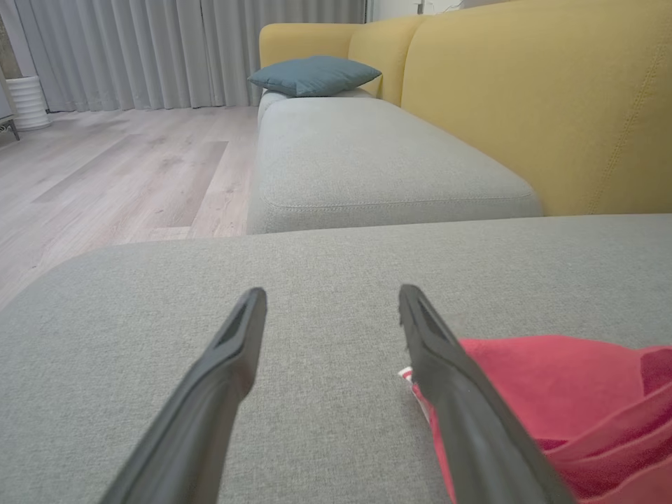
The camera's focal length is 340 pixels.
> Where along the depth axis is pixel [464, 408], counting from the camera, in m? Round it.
approximately 0.07 metres
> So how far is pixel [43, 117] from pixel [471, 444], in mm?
approximately 3588 millimetres
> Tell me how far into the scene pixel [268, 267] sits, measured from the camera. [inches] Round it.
approximately 14 inches
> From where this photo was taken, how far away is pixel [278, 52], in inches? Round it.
approximately 99 inches
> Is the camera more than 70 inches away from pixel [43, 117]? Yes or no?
yes
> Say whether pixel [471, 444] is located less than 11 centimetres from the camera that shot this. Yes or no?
yes
